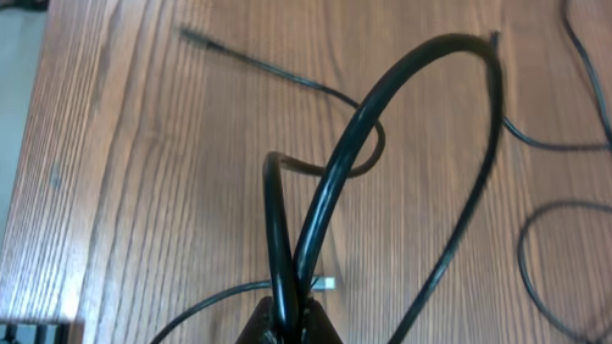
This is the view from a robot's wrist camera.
[request] Tell me the distance from the viewpoint to the spot at (374, 153). No need to be exact.
[reply] Roughly 34cm
[request] Is the spot at (555, 170) more distant from the camera than 53cm?
[reply] No
[request] Say which is more distant from the camera: the spot at (35, 107) or the spot at (529, 87).
[reply] The spot at (529, 87)
[request] How far does the spot at (290, 143) sit from the spot at (256, 107)? No need to be exact.
[reply] Roughly 4cm
